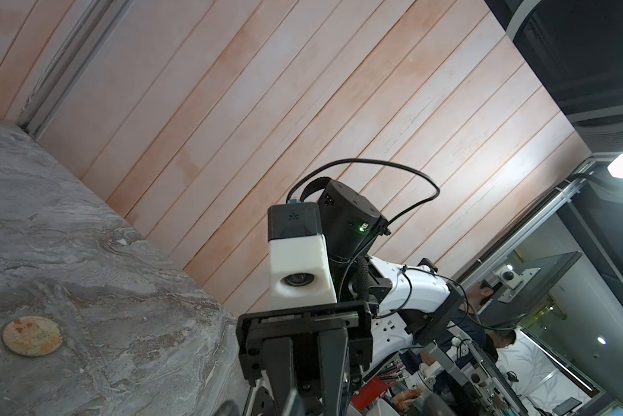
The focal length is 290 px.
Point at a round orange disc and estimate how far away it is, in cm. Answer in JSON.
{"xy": [30, 336], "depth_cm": 36.8}
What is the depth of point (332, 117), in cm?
72.4
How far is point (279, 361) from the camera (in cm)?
18.9
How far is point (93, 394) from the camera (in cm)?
38.4
